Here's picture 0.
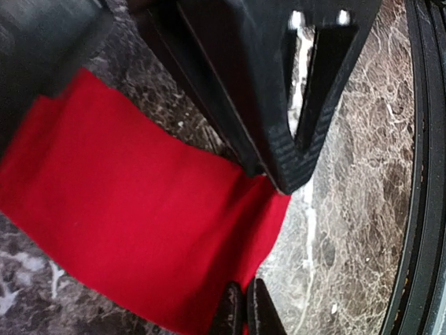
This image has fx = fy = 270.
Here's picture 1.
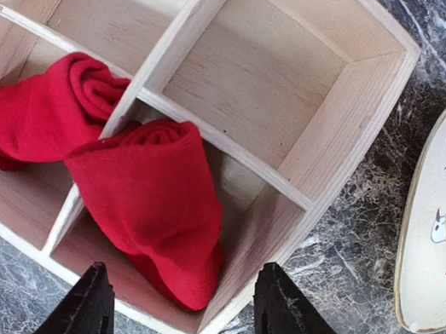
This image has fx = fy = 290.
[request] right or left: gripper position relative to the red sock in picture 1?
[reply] Right
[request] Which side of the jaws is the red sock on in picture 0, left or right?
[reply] Left
